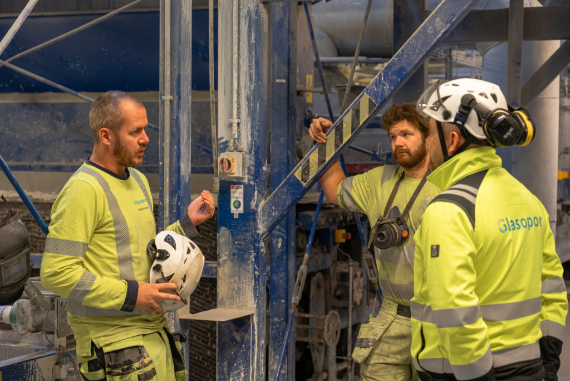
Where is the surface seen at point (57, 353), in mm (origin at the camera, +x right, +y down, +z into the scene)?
(-1372, 984, 4285)

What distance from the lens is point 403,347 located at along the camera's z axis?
3.44 m

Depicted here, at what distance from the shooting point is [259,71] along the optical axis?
3.70 metres

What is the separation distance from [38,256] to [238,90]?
2151 millimetres

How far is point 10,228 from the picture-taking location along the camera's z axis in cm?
358

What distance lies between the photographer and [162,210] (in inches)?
166

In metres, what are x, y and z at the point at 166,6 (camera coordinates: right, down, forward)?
(-0.67, -1.05, 4.05)

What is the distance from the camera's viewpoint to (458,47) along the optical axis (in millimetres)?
15047

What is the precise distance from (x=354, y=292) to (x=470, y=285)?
3837mm

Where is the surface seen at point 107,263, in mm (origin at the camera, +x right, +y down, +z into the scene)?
(-731, 298, 2920)

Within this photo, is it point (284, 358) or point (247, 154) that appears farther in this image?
point (284, 358)

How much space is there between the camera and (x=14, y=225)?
3.60 metres

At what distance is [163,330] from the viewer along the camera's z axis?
10.4 ft

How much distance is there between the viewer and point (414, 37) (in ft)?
10.4

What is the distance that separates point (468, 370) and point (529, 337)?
13.9 inches

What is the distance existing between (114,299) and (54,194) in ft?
12.9

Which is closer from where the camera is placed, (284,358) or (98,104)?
(98,104)

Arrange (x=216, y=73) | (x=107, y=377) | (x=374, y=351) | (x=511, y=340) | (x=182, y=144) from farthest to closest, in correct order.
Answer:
(x=216, y=73) → (x=182, y=144) → (x=374, y=351) → (x=107, y=377) → (x=511, y=340)

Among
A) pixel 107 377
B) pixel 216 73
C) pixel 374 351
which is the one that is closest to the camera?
pixel 107 377

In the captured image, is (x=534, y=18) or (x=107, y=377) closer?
(x=107, y=377)

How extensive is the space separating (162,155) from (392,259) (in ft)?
4.94

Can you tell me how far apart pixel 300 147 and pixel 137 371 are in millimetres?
2494

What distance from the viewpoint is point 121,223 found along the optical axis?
2.96 meters
